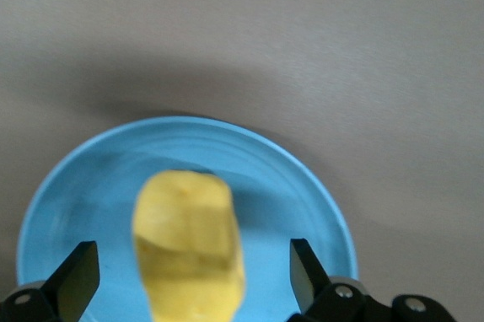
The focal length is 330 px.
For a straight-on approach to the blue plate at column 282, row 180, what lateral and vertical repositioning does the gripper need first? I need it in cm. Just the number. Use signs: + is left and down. [-4.9, -2.8]
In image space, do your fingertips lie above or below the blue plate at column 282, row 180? below
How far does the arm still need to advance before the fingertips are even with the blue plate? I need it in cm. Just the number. 2.7
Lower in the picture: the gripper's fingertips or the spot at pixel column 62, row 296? the spot at pixel column 62, row 296
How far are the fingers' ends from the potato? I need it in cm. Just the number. 0.7
